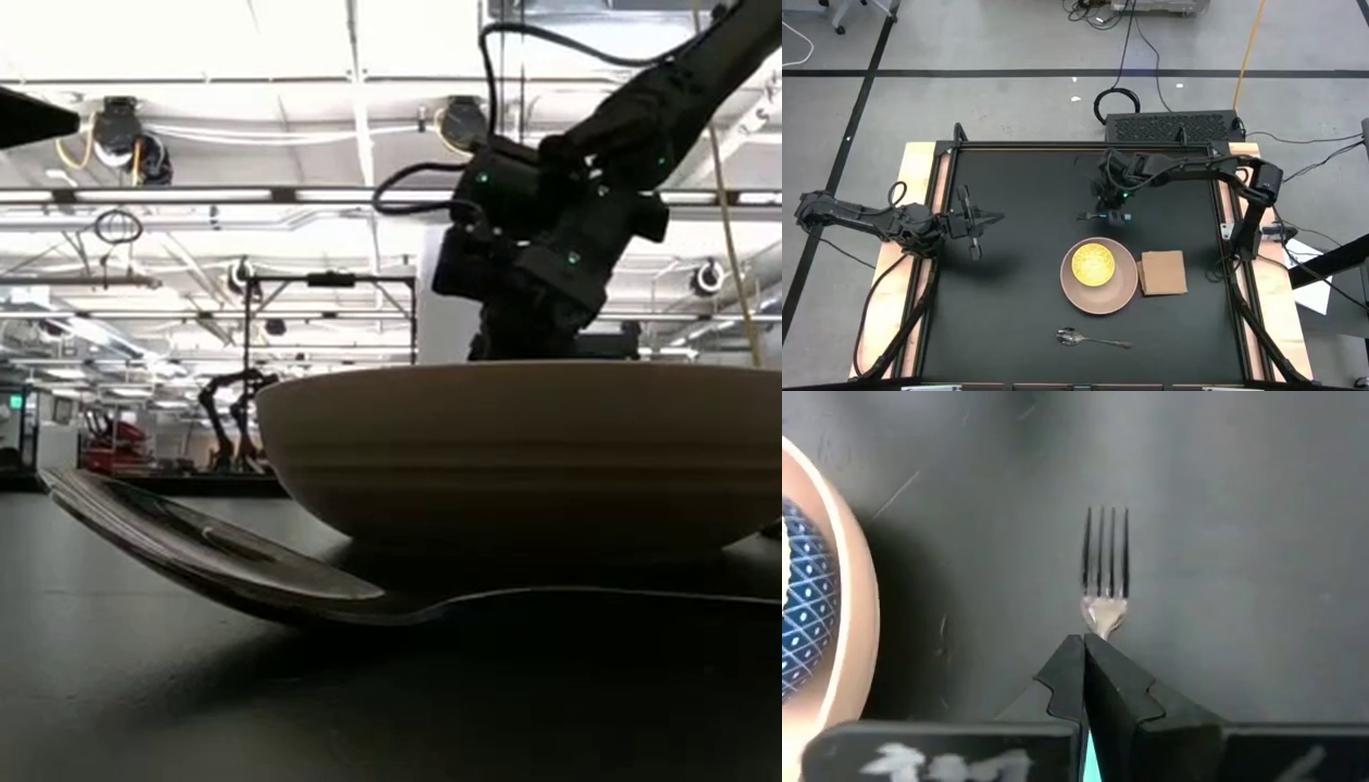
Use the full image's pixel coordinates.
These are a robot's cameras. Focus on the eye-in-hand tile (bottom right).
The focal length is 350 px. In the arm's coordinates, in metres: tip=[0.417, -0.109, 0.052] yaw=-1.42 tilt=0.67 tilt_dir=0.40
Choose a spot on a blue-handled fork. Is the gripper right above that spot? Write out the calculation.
Blue-handled fork: at (1107, 564)
Where the gripper would land: (1090, 661)
Offset right in the picture ~ 0.010 m
Offset up in the picture ~ 0.046 m
Picture right, in the arm's axes = (cos(yaw), sin(yaw)) = (cos(-1.42), sin(-1.42)) = (0.150, -0.989)
Picture up, in the arm's axes = (-sin(yaw), cos(yaw)) = (0.989, 0.150)
Move = offset right * picture right + offset up * picture up = 0.010 * (0.150, -0.989) + 0.046 * (0.989, 0.150) = (0.047, -0.003) m
Target = tip + move = (0.417, -0.109) + (0.047, -0.003) = (0.464, -0.112) m
Length of the move = sqrt(0.047**2 + (-0.003)**2) = 0.047 m
Lined up (within 0.02 m)? 0.047 >= 0.02, so no
